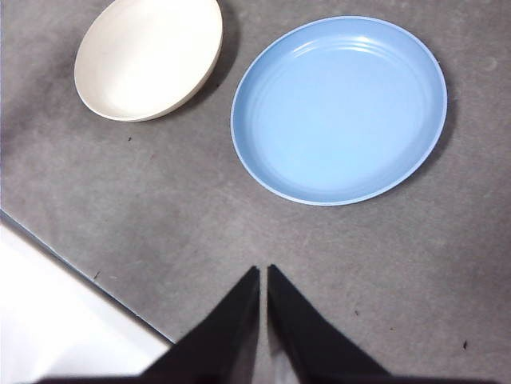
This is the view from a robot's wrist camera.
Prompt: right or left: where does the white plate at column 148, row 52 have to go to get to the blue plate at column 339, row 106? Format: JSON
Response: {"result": "right"}

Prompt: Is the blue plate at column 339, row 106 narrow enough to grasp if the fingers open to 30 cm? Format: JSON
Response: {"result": true}

